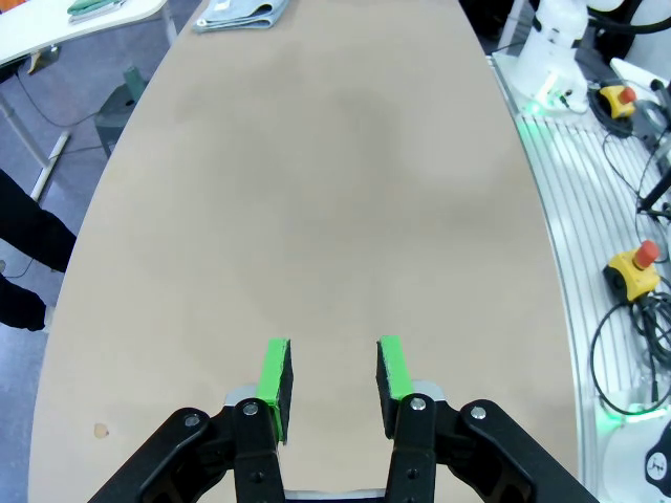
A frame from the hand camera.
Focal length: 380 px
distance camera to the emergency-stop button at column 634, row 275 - 48.3 centimetres
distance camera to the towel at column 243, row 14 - 62.9 centimetres
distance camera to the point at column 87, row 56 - 214.2 centimetres
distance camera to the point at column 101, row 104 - 185.0 centimetres
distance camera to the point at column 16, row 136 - 176.3 centimetres
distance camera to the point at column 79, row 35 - 72.1 centimetres
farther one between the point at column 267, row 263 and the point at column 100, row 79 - the point at column 100, row 79
